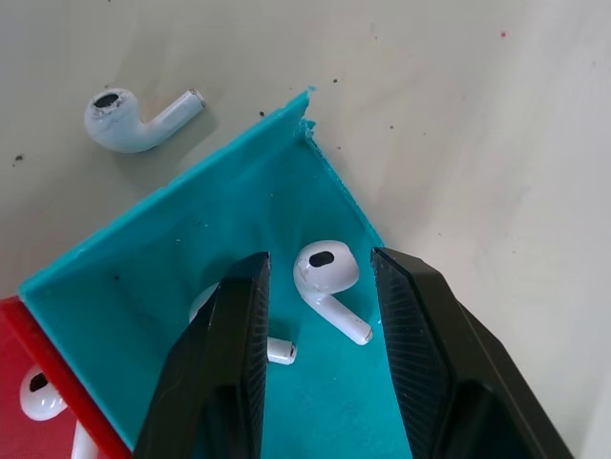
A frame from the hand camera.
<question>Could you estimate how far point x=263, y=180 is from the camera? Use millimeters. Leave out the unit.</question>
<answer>136</answer>
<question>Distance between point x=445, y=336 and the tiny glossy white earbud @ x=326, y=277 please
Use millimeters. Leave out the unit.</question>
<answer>62</answer>
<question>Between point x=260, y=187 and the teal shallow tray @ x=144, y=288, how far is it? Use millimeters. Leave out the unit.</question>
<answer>52</answer>
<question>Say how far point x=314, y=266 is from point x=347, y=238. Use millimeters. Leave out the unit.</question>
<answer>26</answer>
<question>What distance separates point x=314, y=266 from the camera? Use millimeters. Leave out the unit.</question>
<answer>125</answer>
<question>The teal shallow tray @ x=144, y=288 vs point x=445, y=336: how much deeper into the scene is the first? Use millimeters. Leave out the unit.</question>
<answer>59</answer>
